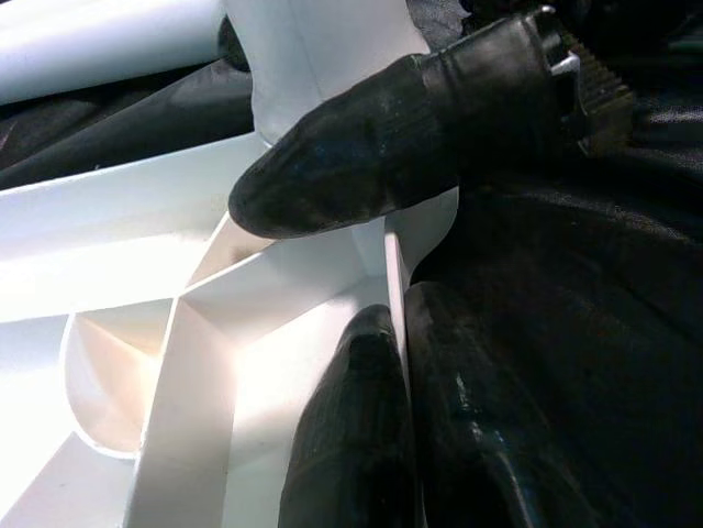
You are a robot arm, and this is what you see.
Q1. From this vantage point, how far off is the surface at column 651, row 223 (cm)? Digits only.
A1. 11.3

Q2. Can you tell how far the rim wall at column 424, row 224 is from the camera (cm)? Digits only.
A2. 12.2

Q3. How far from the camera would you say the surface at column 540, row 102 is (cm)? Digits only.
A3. 7.7

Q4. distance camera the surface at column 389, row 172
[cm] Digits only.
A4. 8.9

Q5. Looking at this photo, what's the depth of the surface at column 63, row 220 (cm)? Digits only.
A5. 18.0

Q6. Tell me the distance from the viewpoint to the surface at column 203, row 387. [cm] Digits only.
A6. 12.3

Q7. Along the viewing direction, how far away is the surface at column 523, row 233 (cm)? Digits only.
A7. 12.1

